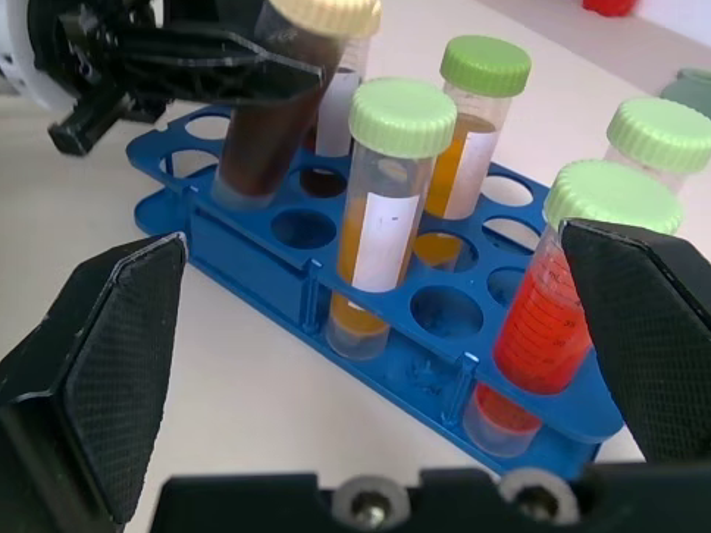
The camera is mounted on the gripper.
shallower of the spot at (420, 404) and the spot at (526, 367): The spot at (526, 367)
the spot at (463, 216) distance to camera: 274 mm
camera proximity the spot at (231, 375) vs the spot at (478, 193): The spot at (231, 375)
